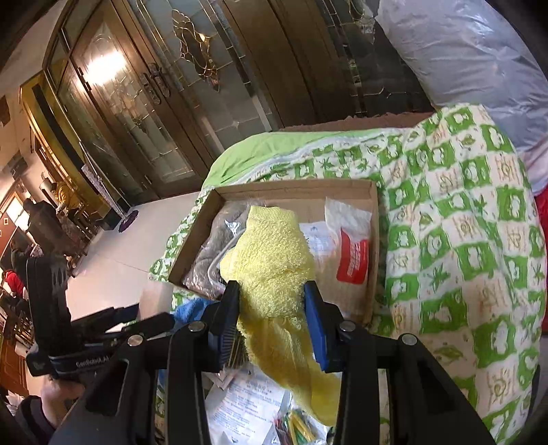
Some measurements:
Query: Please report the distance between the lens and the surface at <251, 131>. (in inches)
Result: 44.1 in
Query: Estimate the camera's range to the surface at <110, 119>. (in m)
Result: 1.241 m
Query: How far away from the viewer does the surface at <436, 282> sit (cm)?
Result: 14.5 cm
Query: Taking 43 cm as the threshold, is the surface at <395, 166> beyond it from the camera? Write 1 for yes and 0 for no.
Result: 0
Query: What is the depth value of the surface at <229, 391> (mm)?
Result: 197 mm
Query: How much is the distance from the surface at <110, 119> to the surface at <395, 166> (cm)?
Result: 205.5 cm
